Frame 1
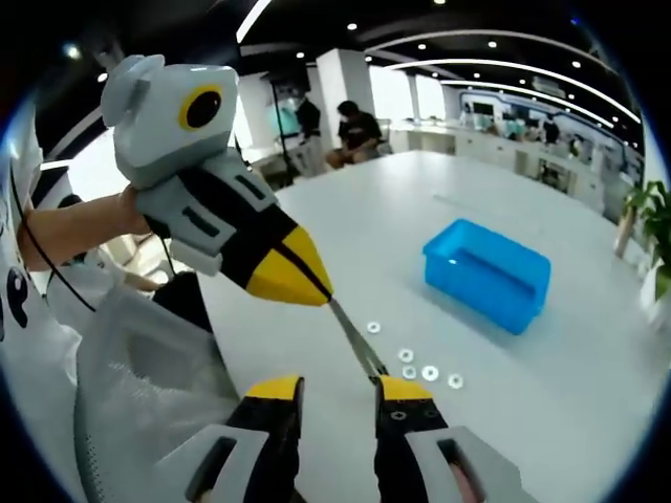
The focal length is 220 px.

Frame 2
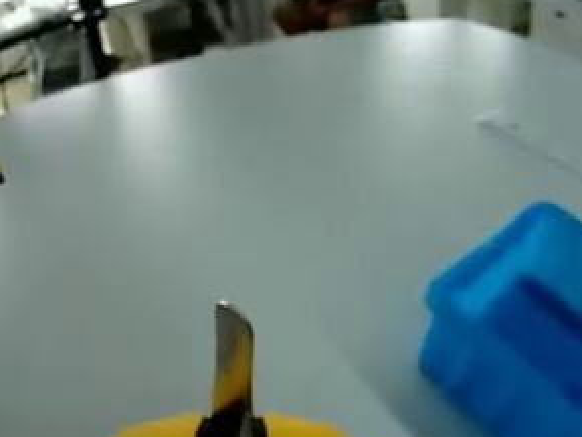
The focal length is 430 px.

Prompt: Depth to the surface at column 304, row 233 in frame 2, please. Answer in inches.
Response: ~11.7 inches

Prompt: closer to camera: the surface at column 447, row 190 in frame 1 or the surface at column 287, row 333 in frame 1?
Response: the surface at column 287, row 333 in frame 1

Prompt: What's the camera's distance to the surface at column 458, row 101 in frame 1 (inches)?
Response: ~143.0 inches

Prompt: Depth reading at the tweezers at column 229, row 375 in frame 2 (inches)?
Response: ~3.6 inches

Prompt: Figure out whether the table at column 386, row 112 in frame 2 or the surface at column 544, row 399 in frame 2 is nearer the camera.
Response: the surface at column 544, row 399 in frame 2

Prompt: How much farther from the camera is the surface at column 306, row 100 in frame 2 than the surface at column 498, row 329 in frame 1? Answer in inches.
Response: 11.4 inches

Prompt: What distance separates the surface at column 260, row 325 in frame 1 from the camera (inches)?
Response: ~10.7 inches

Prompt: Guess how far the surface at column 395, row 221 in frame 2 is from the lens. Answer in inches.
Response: ~12.0 inches

